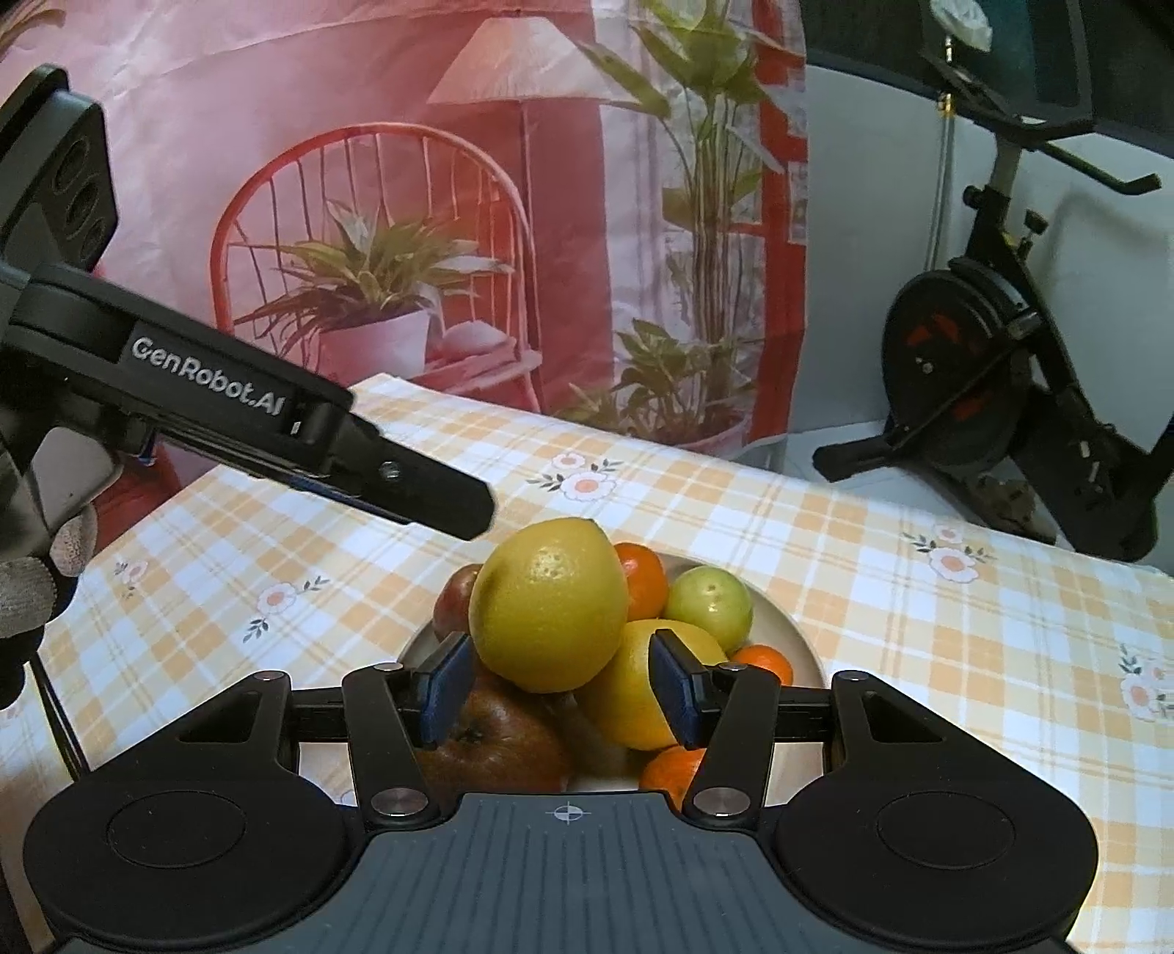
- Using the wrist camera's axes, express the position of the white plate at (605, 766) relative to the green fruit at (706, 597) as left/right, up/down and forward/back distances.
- Left 4.5 centimetres; down 7.0 centimetres; back 1.9 centimetres.
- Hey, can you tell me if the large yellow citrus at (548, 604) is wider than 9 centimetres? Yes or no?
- No.
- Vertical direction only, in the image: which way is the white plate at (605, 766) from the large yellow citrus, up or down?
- Down.
